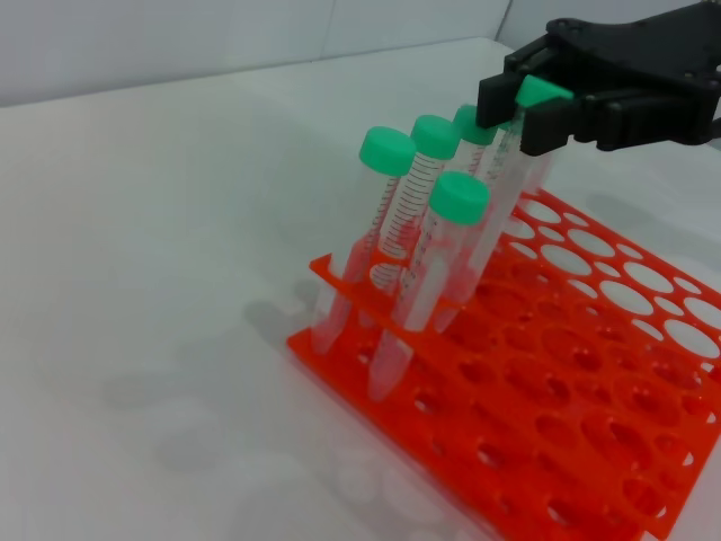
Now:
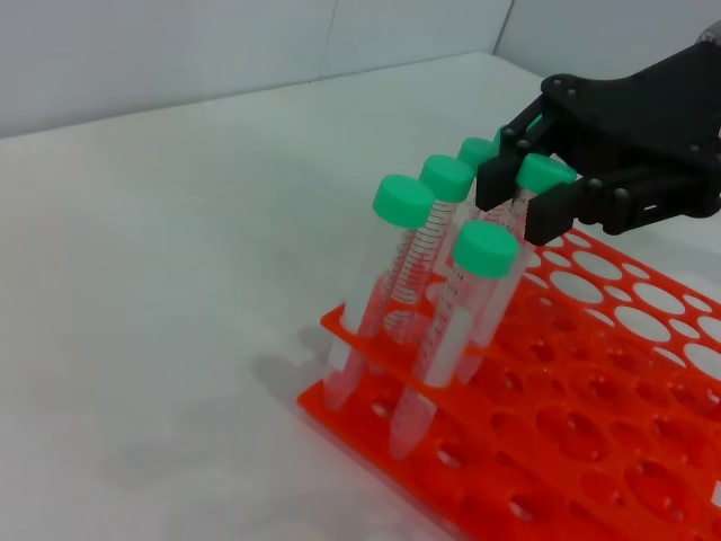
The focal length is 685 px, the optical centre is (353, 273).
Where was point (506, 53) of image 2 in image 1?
[507, 40]
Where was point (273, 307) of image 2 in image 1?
[266, 262]
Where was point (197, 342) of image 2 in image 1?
[193, 289]
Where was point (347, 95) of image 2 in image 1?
[348, 73]
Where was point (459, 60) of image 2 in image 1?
[461, 45]
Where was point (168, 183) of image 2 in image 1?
[170, 146]
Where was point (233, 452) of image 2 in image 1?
[224, 386]
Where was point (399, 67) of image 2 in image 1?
[401, 49]
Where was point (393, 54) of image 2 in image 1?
[395, 36]
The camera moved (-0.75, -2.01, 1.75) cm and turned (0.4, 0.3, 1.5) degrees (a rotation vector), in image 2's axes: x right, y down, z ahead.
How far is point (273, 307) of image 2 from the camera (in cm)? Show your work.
Same point in image 1: (266, 262)
Lens distortion: small
Corrected for the turn = (266, 262) rotated by (-0.4, -0.3, -1.5) degrees = (262, 269)
Parallax in y = 269 - 307 = -38 px
Pixels from centre = 269 - 273 = -4 px
Depth = (focal length * move down - pixels from centre * move ahead) / parallax = (685 * (-2.01) - (-4) * 1.75) / (-38) = (-1376.85 - (-7)) / (-38) = -1369.85 / (-38) = 36.0 cm
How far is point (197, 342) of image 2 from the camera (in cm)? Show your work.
Same point in image 1: (193, 289)
Lens distortion: small
Corrected for the turn = (193, 289) rotated by (-0.4, -0.3, -1.5) degrees = (190, 298)
Parallax in y = 298 - 342 = -44 px
Pixels from centre = 298 - 273 = 25 px
Depth = (focal length * move down - pixels from centre * move ahead) / parallax = (685 * (-2.01) - 25 * 1.75) / (-44) = (-1376.85 - 43.75) / (-44) = -1420.6 / (-44) = 32.3 cm
